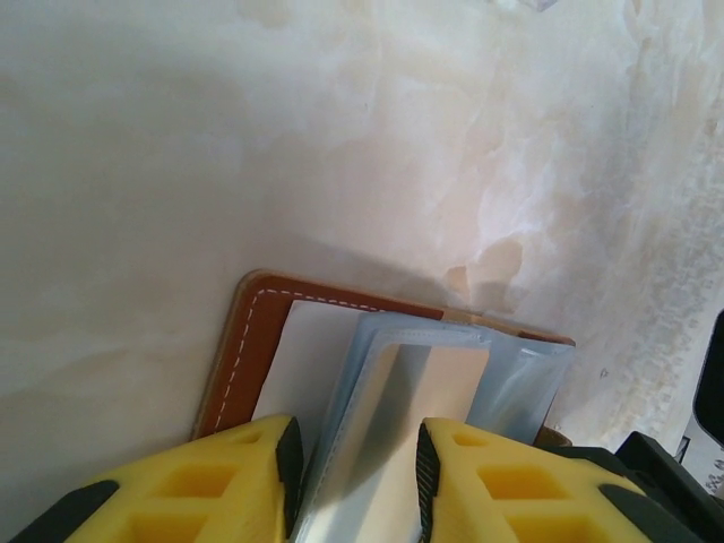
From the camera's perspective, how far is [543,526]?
57mm

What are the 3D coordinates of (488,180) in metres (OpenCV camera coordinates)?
(0.036, -0.026, 0.121)

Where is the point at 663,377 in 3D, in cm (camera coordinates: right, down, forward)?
(26.1, 8.6, 37.2)

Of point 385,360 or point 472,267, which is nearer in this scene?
point 385,360

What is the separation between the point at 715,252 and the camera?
36.3 centimetres

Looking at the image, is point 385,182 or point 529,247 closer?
point 385,182

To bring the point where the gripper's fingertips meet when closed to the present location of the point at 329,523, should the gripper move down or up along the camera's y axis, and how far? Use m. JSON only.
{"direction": "down", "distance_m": 0.019}

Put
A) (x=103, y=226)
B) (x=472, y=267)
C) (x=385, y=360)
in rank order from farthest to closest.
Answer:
(x=472, y=267)
(x=385, y=360)
(x=103, y=226)

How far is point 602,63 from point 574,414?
0.174m

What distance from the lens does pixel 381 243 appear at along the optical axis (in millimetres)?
101

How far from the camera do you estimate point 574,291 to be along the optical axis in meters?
0.184

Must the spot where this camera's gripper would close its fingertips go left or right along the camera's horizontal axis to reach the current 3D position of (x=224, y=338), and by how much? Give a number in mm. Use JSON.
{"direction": "left", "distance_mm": 24}

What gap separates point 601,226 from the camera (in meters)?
0.184

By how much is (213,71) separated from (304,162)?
22mm

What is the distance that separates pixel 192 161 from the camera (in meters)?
0.068

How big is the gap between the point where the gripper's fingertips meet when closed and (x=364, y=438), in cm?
0.3

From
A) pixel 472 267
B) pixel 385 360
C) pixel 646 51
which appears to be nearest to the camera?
pixel 385 360

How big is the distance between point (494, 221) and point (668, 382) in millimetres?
372

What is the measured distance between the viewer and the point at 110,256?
6.4 centimetres

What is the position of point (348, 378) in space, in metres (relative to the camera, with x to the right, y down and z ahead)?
(-0.001, 0.020, 0.088)

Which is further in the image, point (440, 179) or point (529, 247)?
point (529, 247)

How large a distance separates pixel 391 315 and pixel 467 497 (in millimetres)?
47

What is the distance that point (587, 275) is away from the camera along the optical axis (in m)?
0.189

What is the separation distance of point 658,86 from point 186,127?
0.198 metres

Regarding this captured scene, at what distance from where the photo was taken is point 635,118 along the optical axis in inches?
6.86

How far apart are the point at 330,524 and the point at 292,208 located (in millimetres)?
67

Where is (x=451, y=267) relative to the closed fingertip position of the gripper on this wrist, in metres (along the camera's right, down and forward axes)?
(0.026, -0.036, 0.027)
